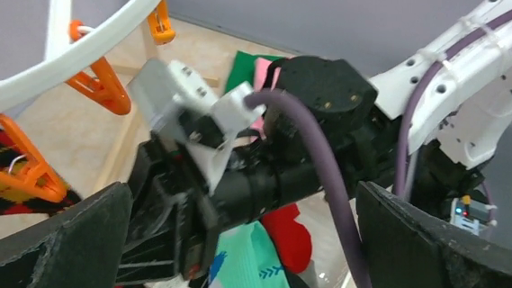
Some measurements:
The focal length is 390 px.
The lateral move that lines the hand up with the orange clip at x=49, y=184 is 11.5 cm to the left.
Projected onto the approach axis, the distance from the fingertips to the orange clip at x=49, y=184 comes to 4.8 cm.
